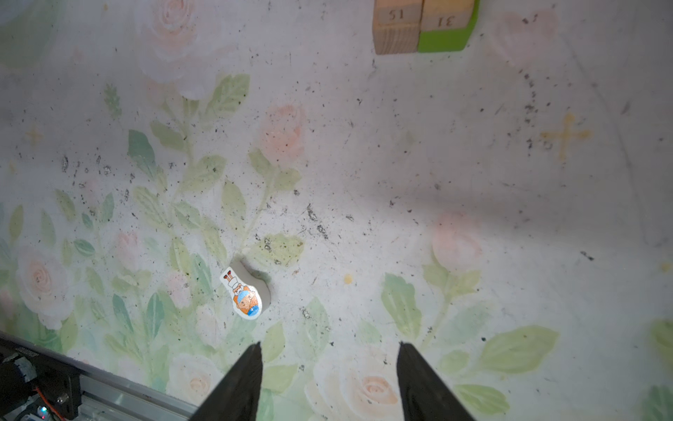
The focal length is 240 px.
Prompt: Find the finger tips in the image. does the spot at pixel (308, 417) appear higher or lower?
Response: Lower.

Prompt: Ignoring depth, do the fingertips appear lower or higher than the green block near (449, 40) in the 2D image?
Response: Lower.

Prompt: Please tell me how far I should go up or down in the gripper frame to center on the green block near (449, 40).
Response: Up 0.117 m.

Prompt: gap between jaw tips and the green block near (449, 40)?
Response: 0.184 m.

